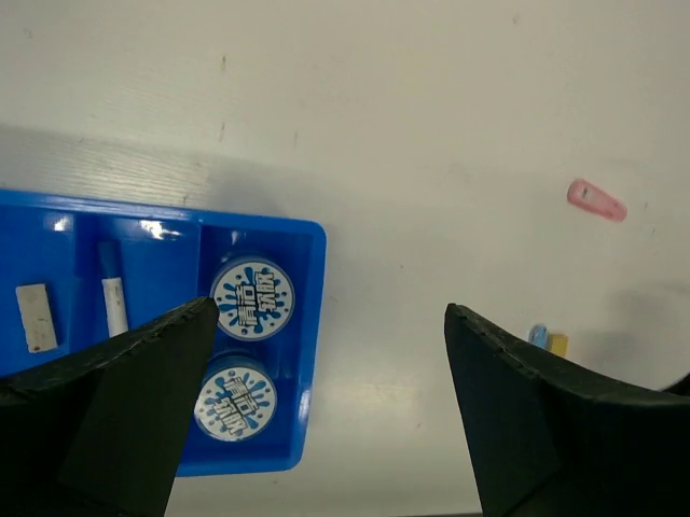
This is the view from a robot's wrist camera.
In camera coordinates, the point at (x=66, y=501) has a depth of 3.0 inches.
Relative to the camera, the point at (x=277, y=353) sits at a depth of 14.4 inches.
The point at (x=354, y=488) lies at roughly 17.8 inches from the camera.
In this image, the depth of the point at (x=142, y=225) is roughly 13.9 inches.
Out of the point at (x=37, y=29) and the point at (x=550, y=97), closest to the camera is the point at (x=37, y=29).
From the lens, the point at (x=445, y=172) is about 17.0 inches away.
